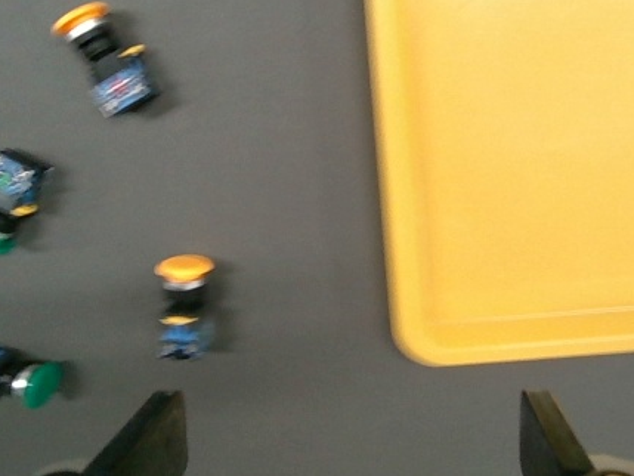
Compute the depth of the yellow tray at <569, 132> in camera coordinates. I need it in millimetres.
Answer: 422 millimetres
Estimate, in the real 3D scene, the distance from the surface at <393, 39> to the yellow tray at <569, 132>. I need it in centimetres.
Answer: 15.6 centimetres
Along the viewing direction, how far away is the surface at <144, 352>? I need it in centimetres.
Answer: 51.8 centimetres
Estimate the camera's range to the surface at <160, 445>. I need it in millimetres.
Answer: 143 millimetres
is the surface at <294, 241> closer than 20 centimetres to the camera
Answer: no
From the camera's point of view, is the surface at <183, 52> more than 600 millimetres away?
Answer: no
